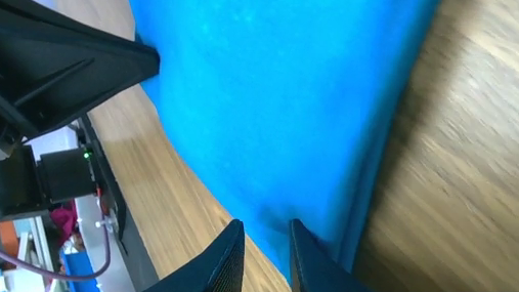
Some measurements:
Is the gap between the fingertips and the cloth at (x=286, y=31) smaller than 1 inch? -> no
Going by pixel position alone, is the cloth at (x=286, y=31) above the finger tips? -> yes
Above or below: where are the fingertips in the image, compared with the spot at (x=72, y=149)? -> below
